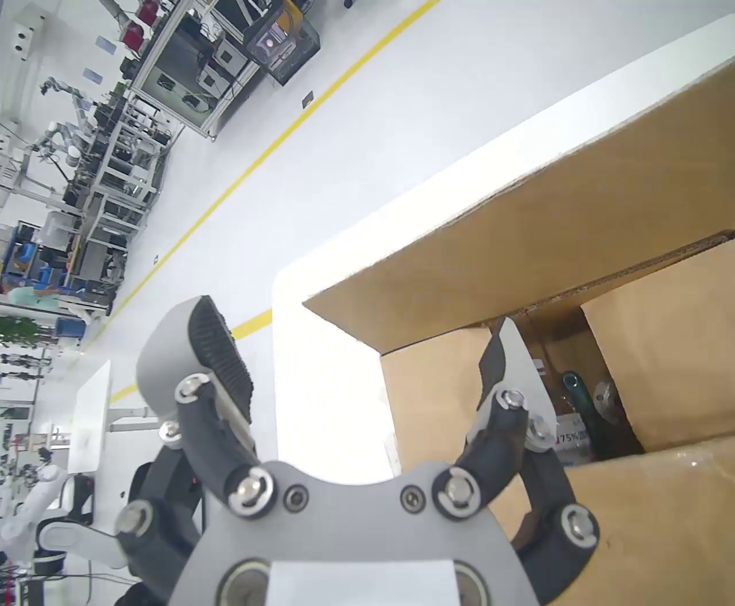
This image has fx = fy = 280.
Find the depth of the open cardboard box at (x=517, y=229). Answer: 0.17 meters
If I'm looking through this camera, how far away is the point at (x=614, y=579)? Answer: 0.15 meters
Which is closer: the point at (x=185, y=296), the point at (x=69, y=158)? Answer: the point at (x=185, y=296)
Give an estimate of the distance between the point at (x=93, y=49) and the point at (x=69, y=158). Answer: 2.17 meters
